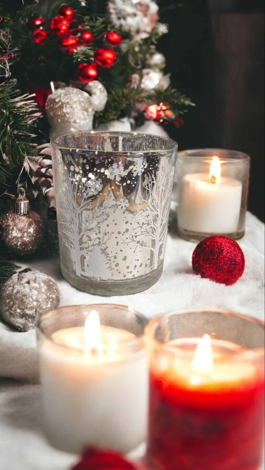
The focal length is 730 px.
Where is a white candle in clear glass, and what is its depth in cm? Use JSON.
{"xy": [94, 388], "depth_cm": 31.0}
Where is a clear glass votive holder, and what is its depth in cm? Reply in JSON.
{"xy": [112, 208], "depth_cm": 41.7}
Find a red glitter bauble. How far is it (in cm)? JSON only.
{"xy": [218, 260], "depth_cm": 45.0}
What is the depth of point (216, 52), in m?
0.65
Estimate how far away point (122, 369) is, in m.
0.31
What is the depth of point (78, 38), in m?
0.51
